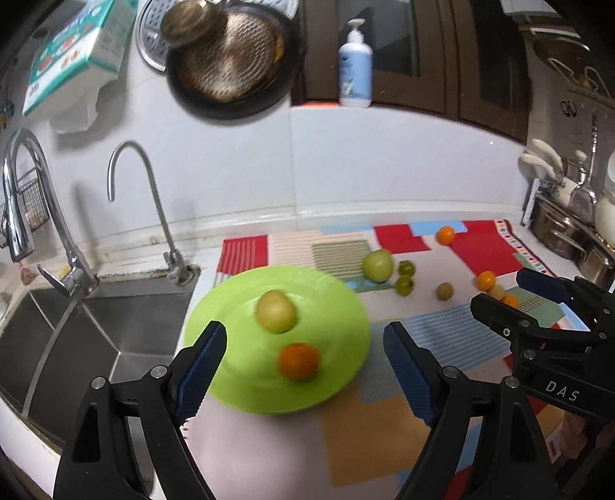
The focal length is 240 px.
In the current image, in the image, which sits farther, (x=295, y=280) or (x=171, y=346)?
(x=171, y=346)

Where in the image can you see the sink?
[96,327]

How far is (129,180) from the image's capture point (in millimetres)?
360

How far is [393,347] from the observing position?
3.95 inches

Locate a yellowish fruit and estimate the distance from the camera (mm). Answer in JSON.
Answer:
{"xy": [276, 310], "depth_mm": 250}

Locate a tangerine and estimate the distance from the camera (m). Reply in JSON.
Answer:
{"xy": [299, 360], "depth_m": 0.207}

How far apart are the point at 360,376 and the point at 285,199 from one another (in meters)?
0.337

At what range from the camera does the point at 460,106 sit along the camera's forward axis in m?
0.397

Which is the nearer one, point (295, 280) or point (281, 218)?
point (295, 280)

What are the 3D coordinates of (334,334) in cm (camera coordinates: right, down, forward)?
(3.5, 8.4, 26.5)

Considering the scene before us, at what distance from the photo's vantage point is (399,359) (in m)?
0.092

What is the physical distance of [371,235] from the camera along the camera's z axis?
0.448 metres

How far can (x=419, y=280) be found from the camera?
1.135 feet

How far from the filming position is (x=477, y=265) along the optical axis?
0.367 metres

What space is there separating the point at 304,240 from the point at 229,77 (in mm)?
318

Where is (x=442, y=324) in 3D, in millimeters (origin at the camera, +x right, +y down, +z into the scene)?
(184, 84, 271)

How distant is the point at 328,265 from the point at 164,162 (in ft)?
1.176

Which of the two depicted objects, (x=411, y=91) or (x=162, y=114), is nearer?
(x=162, y=114)

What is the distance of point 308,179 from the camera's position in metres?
0.423

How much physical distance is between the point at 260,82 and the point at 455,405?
0.402m
